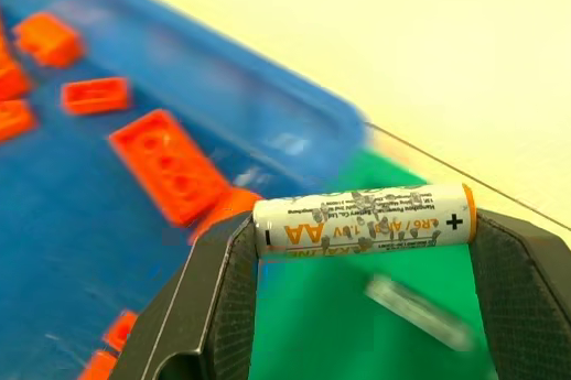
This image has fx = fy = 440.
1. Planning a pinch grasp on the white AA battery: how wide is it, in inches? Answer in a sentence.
Measured across, the white AA battery comes to 0.5 inches.
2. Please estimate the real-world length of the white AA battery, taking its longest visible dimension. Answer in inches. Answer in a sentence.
The length of the white AA battery is about 1.8 inches.
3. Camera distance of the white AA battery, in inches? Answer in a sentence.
Seen from the camera, the white AA battery lies at a depth of 3.7 inches.
